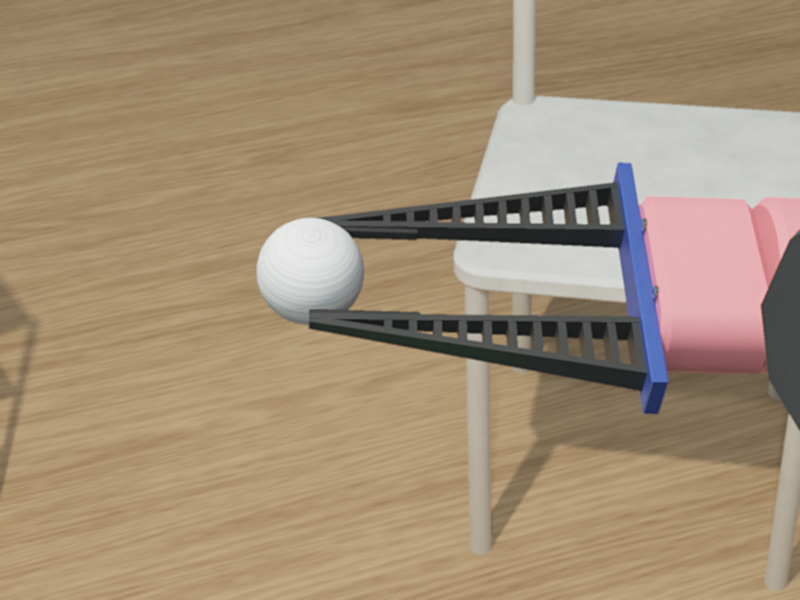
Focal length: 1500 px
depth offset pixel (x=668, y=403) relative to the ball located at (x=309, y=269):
5.4 ft
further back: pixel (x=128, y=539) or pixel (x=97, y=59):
pixel (x=97, y=59)
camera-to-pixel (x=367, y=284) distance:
8.1 ft
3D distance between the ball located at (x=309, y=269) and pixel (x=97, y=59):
9.0 ft
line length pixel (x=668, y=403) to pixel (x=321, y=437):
1.7 ft
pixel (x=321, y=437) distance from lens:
7.1 ft
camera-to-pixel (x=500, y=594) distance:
6.3 ft
